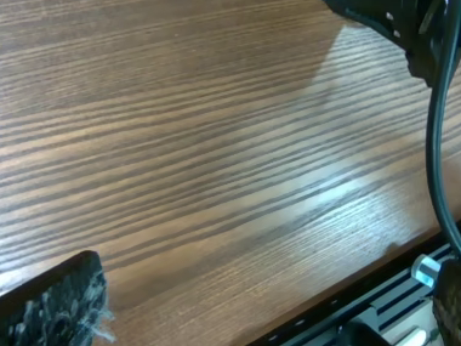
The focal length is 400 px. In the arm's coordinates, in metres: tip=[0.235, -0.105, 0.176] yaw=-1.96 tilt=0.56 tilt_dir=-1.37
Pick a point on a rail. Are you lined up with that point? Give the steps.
Rail: pixel (371, 312)
Spot straight below the gripper: (140, 145)
Offset right in the picture ≈ 0.204 m
Offset up in the picture ≈ -0.178 m
Picture right, in the arm's axes = (cos(yaw), sin(yaw)) = (cos(-1.96), sin(-1.96)) = (-0.379, -0.925)
Picture up, in the arm's axes = (-sin(yaw), cos(yaw)) = (0.925, -0.379)
Move = offset right * picture right + offset up * picture up = 0.204 * (-0.379, -0.925) + (-0.178) * (0.925, -0.379) = (-0.242, -0.121) m
New position = tip + move = (0.235, -0.105) + (-0.242, -0.121) = (-0.007, -0.226) m
Length of the move = sqrt((-0.242)^2 + (-0.121)^2) = 0.271 m
Lined up (within 0.02 m)? 0.271 >= 0.02, so no
